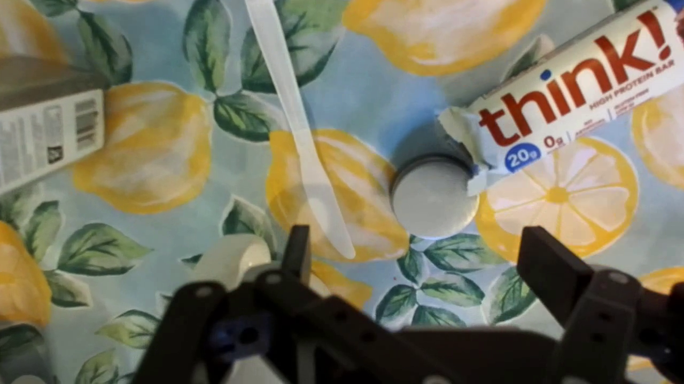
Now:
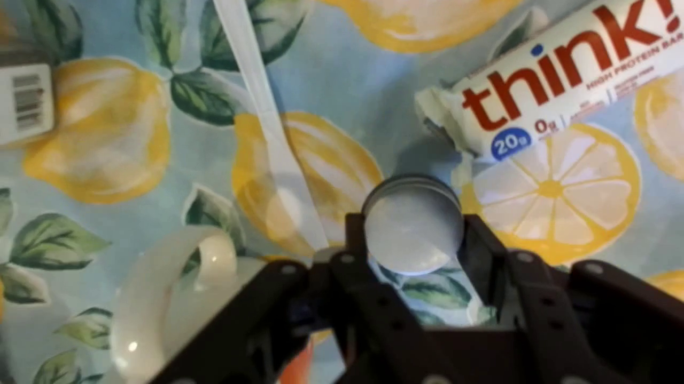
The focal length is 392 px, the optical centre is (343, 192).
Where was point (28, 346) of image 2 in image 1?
[70, 347]
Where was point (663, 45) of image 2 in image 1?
[657, 70]
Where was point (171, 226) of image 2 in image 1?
[209, 234]
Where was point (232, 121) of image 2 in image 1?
[267, 138]
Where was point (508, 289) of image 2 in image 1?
on the gripper
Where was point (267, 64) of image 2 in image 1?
[301, 86]
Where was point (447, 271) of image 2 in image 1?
[462, 271]
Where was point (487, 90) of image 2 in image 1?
[501, 110]
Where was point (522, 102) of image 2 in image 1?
[533, 121]
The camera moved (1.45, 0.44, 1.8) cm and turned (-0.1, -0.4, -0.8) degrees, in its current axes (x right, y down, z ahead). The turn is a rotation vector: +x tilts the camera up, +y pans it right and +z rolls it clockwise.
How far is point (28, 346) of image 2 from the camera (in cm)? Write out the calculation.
Same point in image 1: (70, 347)
Lens distortion: small
With the camera's turn undone = (70, 347) rotated by (0.1, 0.4, 0.8) degrees = (72, 342)
Parallax in x = 72 − 28 = 44 px
Pixels from centre = 72 − 343 = -271 px
Depth = (focal length × move right − pixels from centre × move ahead) ÷ parallax = (392 × 1.45 − (-271) × 1.8) ÷ 44 = (568.4 − (-487.8)) ÷ 44 = 1056.2 ÷ 44 = 24.0 cm
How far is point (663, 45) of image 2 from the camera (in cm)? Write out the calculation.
Same point in image 1: (657, 70)
Lens distortion: small
With the camera's turn undone = (657, 70) rotated by (0.1, 0.4, 0.8) degrees = (663, 73)
Parallax in y = 73 − 45 = 28 px
Pixels from centre = 73 − 192 = -119 px
Depth = (focal length × move down − pixels from centre × move ahead) ÷ parallax = (392 × 0.44 − (-119) × 1.8) ÷ 28 = (172.48 − (-214.2)) ÷ 28 = 386.68 ÷ 28 = 13.8 cm
